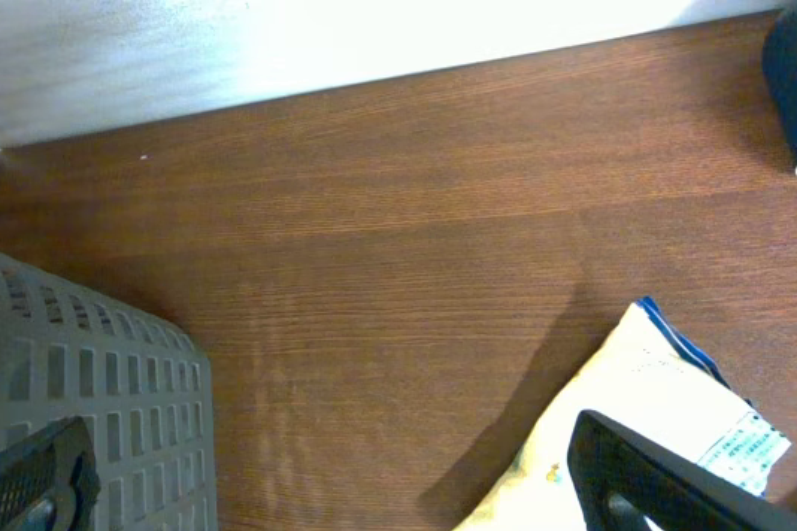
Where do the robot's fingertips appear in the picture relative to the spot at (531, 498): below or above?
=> above
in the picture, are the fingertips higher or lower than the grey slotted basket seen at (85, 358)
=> lower
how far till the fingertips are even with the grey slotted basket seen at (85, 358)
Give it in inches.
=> 7 in
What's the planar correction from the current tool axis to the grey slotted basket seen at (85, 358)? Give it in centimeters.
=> 15 cm to the left, 10 cm down
